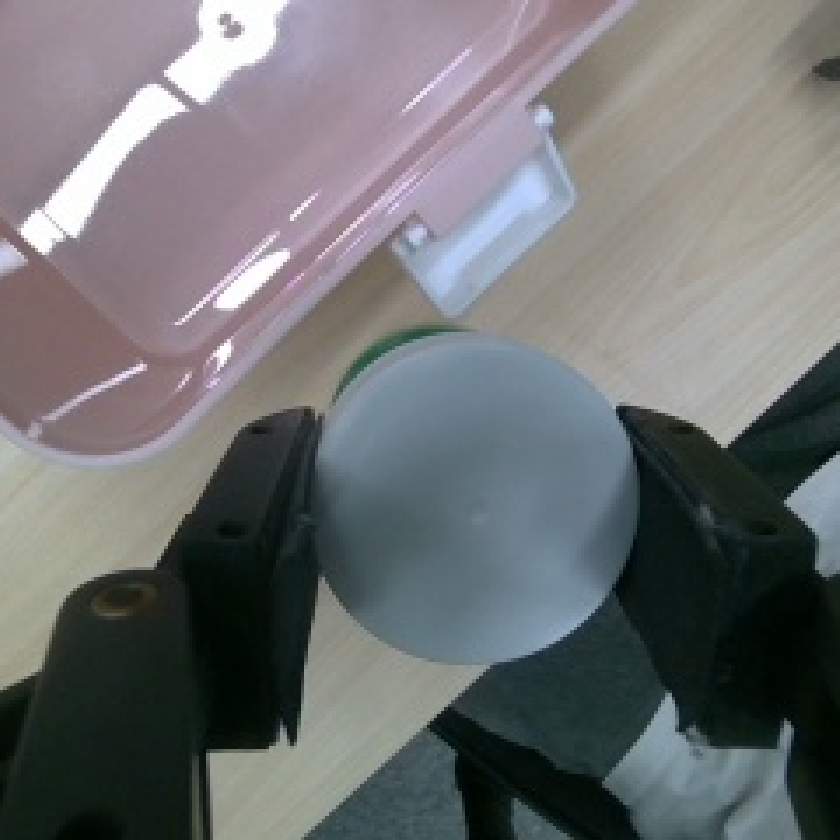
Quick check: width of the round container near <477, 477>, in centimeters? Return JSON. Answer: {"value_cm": 4.0}
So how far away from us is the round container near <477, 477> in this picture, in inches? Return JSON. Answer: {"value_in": 3.6}
